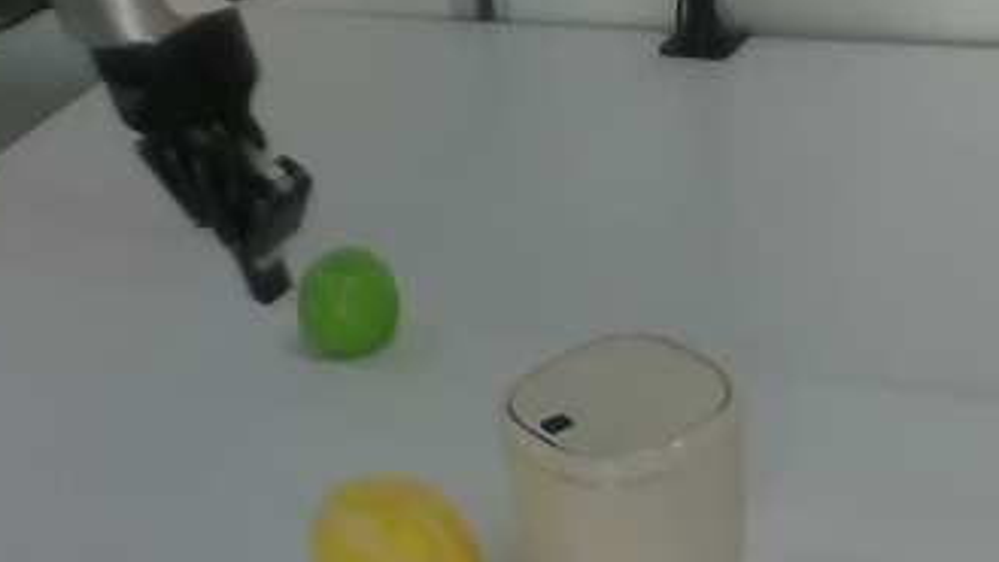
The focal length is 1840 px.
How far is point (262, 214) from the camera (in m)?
0.92
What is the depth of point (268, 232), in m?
0.93
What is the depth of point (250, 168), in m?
0.91
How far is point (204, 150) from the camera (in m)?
0.92
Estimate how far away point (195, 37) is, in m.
0.87
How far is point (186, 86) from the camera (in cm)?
87.7
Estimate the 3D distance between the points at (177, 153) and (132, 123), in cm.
4.2
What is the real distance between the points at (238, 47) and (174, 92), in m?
0.04
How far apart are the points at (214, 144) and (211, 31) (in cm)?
6.1
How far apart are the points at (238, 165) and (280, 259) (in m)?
0.08
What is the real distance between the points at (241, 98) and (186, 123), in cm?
3.0
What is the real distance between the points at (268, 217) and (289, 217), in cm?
1.8
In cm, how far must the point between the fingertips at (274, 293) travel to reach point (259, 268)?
2.6
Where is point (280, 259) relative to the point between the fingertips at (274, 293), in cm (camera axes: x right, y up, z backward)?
0.5, 1.6, 2.3
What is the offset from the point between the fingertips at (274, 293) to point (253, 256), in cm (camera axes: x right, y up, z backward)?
-0.9, 1.7, 2.8
